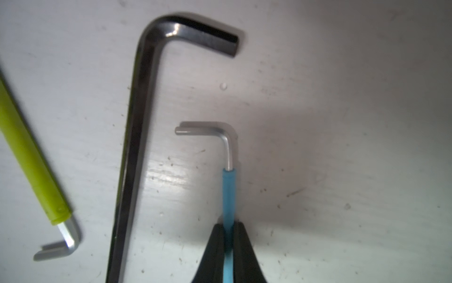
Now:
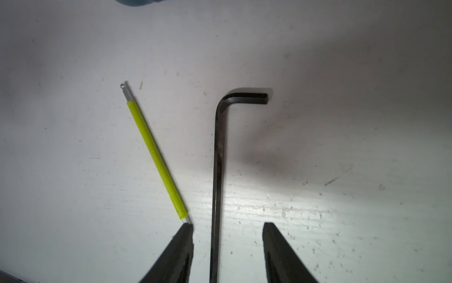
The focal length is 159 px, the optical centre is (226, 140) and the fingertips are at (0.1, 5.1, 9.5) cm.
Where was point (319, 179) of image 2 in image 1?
[282, 188]
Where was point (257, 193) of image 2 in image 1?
[193, 196]
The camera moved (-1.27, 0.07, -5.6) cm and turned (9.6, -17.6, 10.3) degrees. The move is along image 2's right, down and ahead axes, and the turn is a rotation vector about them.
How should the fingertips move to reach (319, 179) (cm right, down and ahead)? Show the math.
Same point in image 1: (282, 188)
Lens distortion: small
Without the rotation = (282, 188) rotated by (-9.6, 17.6, -10.3) degrees = (366, 213)
Shift in x = 366 − 319 = 47 px
Pixels from centre = 366 − 226 = 140 px
Depth = (focal length × move right − pixels from centre × move ahead) / shift = (159 × (-1.27) − 140 × (-5.6)) / 47 = (-201.93 − (-784)) / 47 = 582.07 / 47 = 12.4 cm
Right of the camera = (x − centre x) × depth / focal length = (319 − 226) × 12.4 / 159 = 7.3 cm
Down from the camera = (y − centre y) × depth / focal length = (179 − 140) × 12.4 / 159 = 3.0 cm
From the fingertips = (right, down, depth) − fingertips = (7.3, 3.0, 12.4) − (0.1, 5.1, 9.5) = (7.2, -2.1, 2.9) cm
Between the fingers? no
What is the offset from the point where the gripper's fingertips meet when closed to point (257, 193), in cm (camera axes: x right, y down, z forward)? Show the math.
Same point in image 1: (193, 196)
Lens distortion: small
Without the rotation = (193, 196) rotated by (-9.6, 17.6, -10.3) degrees = (255, 229)
Shift in y = 229 − 193 = 36 px
Pixels from centre = 229 − 140 = 89 px
Depth = (focal length × move down − pixels from centre × move ahead) / shift = (159 × 0.07 − 89 × (-5.6)) / 36 = (11.13 − (-498.4)) / 36 = 509.53 / 36 = 14.2 cm
Right of the camera ≈ 2.8 cm
Down from the camera ≈ 4.5 cm
From the fingertips = (right, down, depth) − fingertips = (2.8, 4.5, 14.2) − (0.1, 5.1, 9.5) = (2.7, -0.6, 4.7) cm
Between the fingers? no
